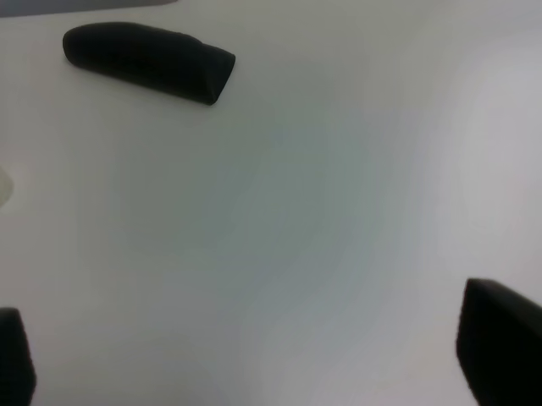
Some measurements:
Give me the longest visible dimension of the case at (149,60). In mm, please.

About 184 mm.

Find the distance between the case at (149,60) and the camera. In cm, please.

About 52.2 cm.

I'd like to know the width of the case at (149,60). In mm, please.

About 59 mm.

